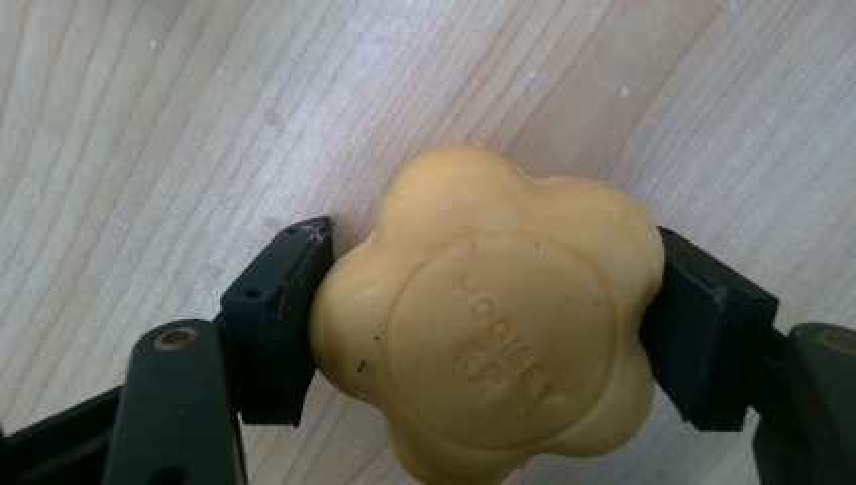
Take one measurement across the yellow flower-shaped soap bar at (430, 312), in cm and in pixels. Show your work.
Physical size ≈ 5.2 cm
Edges: (315, 302), (637, 331)
Size in pixels = √((637 − 315)² + (331 − 302)²) = 323 px
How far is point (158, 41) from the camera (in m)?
0.10
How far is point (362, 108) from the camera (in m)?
0.10
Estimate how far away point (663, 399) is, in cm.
10.9
